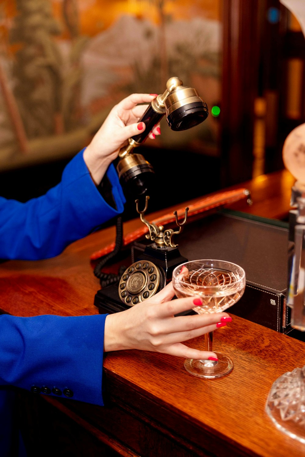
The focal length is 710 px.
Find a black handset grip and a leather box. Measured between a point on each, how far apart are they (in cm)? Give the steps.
Black handset grip: pixel (148, 123), depth ≈ 114.6 cm
Leather box: pixel (250, 256), depth ≈ 117.3 cm
Gap in the image plane ≈ 27.4 cm
Depth gap = 117.3 - 114.6 = 2.7 cm
Total distance = √(gap in the image plane² + depth gap²) = √(27.4² + 2.7²) = 27.5 cm
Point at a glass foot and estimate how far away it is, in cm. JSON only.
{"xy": [209, 367], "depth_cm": 95.1}
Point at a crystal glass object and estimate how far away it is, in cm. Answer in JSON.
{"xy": [214, 299], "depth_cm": 90.9}
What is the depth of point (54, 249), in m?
1.332
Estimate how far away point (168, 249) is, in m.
1.063
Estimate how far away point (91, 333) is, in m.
0.984
